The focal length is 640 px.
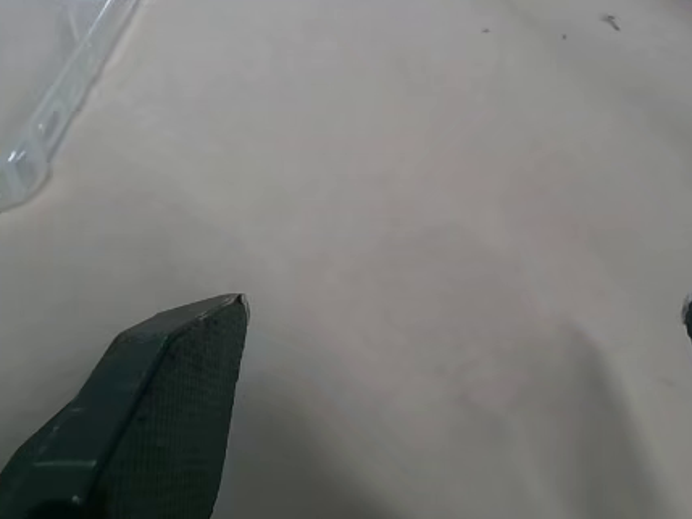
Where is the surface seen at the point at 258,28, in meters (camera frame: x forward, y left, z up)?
(0.173, 0.022, 0.061)

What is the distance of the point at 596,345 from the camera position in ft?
0.411

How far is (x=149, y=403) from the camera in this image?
6.9 centimetres

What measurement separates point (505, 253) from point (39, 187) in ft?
0.309

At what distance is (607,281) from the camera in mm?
137

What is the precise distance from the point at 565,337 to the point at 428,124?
0.215 ft

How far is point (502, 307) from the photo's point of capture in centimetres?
12.8

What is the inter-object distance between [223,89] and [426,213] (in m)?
0.057

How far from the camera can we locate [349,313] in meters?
0.121

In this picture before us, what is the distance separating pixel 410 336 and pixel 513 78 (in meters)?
0.097

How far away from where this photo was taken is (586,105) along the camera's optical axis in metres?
0.180

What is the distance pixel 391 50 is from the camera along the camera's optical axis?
0.178 metres

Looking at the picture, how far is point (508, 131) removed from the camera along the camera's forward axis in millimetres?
165

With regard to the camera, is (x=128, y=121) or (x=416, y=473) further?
(x=128, y=121)

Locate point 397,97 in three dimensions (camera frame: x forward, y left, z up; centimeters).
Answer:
(16.5, -1.4, 4.2)

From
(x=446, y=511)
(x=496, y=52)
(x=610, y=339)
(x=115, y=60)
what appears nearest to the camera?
(x=446, y=511)

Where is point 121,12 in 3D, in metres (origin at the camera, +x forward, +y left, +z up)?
(0.166, 0.055, 0.061)

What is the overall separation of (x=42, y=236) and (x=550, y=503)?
4.01 inches

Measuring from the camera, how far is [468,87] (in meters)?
0.174

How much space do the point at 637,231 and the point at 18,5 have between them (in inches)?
6.19

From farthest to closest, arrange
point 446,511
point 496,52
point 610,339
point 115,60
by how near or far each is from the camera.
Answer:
point 496,52 → point 115,60 → point 610,339 → point 446,511

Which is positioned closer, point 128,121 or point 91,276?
point 91,276

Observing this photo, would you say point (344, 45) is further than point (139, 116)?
Yes
